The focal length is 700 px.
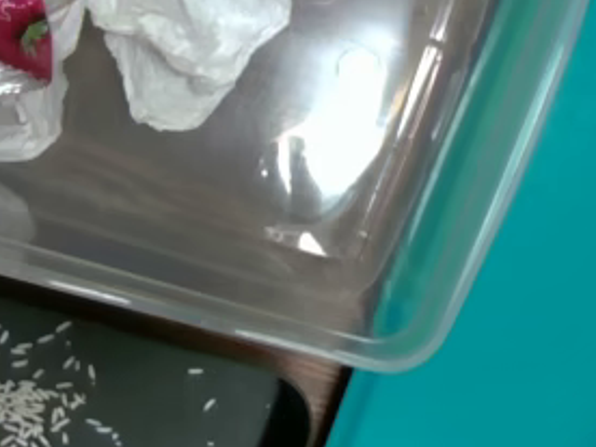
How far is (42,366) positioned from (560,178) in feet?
0.79

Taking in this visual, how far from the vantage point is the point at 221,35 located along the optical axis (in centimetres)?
27.2

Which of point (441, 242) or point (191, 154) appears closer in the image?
point (441, 242)

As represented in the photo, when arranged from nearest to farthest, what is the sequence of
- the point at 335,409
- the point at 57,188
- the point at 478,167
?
the point at 478,167, the point at 57,188, the point at 335,409

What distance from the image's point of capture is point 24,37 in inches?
9.52

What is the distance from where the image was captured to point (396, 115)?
30.3 cm

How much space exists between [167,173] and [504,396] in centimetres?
18.8

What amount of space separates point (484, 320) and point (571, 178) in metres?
0.08

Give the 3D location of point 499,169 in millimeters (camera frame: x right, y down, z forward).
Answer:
(61, -16, 209)

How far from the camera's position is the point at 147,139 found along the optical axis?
0.29 meters

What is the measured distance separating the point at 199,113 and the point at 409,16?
0.312 ft

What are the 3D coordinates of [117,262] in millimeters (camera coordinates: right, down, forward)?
(-71, 17, 298)

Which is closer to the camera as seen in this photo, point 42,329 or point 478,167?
point 478,167

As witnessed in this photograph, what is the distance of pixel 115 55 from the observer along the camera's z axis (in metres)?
0.28

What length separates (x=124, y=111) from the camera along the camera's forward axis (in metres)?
0.29

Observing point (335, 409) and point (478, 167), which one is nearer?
point (478, 167)

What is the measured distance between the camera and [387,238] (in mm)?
311

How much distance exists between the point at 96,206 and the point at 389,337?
5.44 inches

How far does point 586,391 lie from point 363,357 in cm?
18.3

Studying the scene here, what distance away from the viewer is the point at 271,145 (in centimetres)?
29.9

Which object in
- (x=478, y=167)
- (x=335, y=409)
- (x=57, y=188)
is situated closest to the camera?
(x=478, y=167)

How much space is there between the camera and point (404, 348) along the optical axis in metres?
0.21

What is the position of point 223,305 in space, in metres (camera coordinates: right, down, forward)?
(-0.031, 0.036, 0.307)
